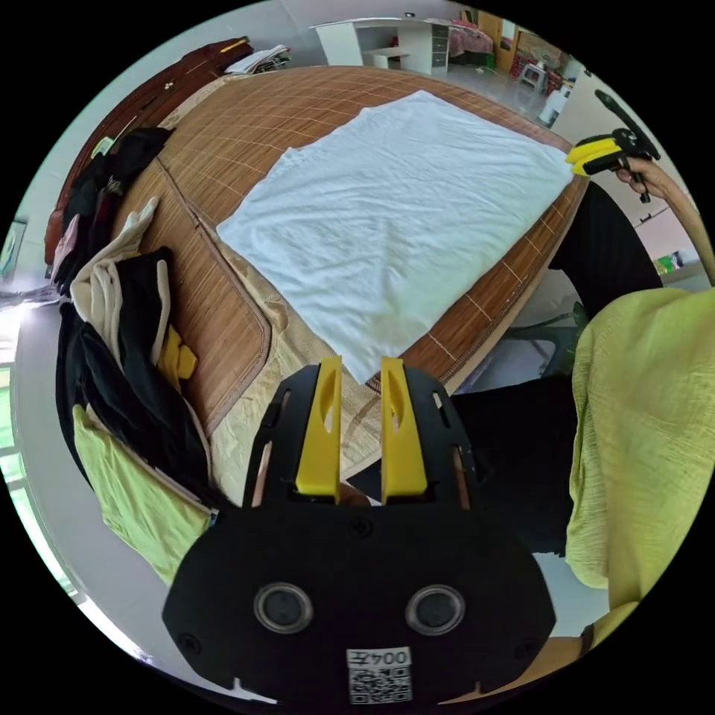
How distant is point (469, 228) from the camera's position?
0.260 meters

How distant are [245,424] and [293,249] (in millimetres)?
311

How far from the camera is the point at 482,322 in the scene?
26.4 cm

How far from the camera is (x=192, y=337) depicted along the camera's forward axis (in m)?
0.371

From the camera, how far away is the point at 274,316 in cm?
33.2

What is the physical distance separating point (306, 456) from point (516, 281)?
0.357 m

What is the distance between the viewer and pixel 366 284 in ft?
0.914

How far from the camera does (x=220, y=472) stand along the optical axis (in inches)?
13.30

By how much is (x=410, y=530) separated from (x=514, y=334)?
0.857m

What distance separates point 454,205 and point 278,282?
32.6cm

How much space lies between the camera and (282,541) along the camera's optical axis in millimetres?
41

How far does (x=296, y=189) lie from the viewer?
32.6 cm

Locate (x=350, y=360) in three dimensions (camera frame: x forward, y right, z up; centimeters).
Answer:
(27.1, -1.3, 0.4)

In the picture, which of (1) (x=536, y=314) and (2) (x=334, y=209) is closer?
(2) (x=334, y=209)

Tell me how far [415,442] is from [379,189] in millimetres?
415

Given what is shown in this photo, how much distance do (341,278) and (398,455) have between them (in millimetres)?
270

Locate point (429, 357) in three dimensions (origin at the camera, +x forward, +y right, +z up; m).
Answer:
(0.272, 0.092, 0.008)

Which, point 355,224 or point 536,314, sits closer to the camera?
point 355,224

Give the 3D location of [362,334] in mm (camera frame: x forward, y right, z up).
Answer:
(266, 2, 37)

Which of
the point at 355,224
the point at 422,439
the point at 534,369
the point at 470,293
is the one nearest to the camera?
the point at 422,439

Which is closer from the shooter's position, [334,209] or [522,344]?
[334,209]

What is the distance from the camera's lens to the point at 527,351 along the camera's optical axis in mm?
808

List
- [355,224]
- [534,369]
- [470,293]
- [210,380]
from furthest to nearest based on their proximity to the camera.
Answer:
[534,369], [210,380], [355,224], [470,293]
